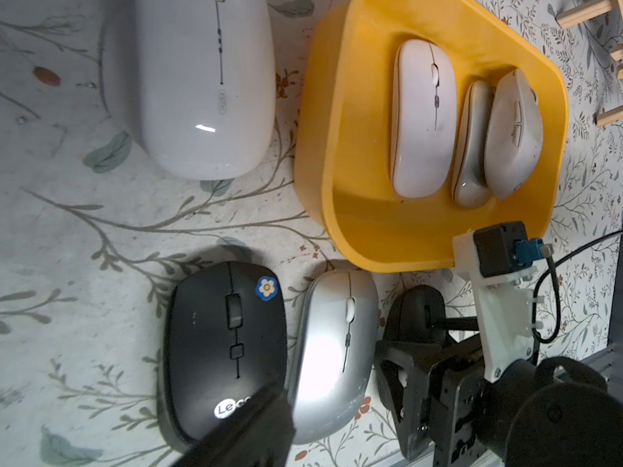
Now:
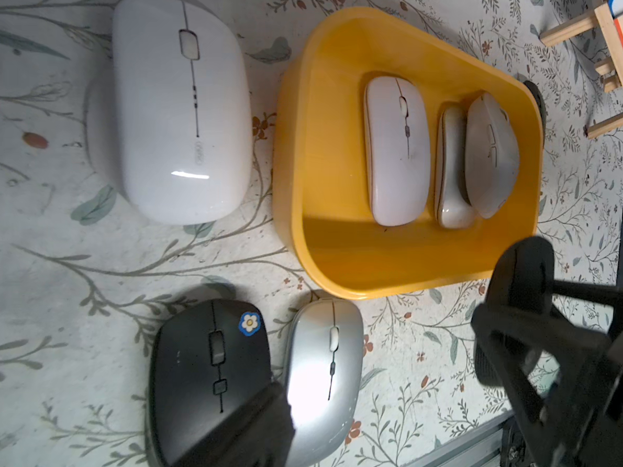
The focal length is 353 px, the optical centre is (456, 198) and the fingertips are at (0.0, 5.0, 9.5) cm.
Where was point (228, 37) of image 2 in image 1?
out of view
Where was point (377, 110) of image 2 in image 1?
[409, 76]
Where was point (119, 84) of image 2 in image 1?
[139, 21]
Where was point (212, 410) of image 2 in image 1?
[228, 375]
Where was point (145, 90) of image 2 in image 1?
[167, 30]
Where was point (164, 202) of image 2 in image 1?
[182, 154]
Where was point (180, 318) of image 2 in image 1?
[195, 279]
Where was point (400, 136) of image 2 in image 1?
[429, 106]
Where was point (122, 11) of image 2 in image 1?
out of view
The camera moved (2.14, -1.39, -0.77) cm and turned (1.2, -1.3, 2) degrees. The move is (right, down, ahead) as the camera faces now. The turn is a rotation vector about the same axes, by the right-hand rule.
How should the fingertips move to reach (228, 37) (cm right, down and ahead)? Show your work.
In image 1: out of view, so can't triangulate
Depth by eye: about 19.6 cm
Right of the camera: about -12.7 cm
Down from the camera: about -8.4 cm
Offset = (right, down, depth) - fingertips = (-12.7, -8.4, 19.6) - (0.0, 5.0, 9.5) = (-12.7, -13.4, 10.1) cm
Between the fingers? no
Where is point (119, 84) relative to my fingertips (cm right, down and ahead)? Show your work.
In image 1: (139, 21)
Lens distortion: small
Corrected for the turn = (139, 21) rotated by (-1.2, 1.3, -2) degrees = (151, 44)
Parallax in y = 44 - 84 = -40 px
Pixels from centre = 44 - 198 = -154 px
Depth = (focal length * move down - pixels from centre * move ahead) / parallax = (353 * (-1.39) - (-154) * (-0.77)) / (-40) = (-490.67 - 118.58) / (-40) = -609.25 / (-40) = 15.2 cm
Right of the camera: about -14.6 cm
Down from the camera: about -4.6 cm
Offset = (right, down, depth) - fingertips = (-14.6, -4.6, 15.2) - (0.0, 5.0, 9.5) = (-14.6, -9.6, 5.7) cm
Between the fingers? no
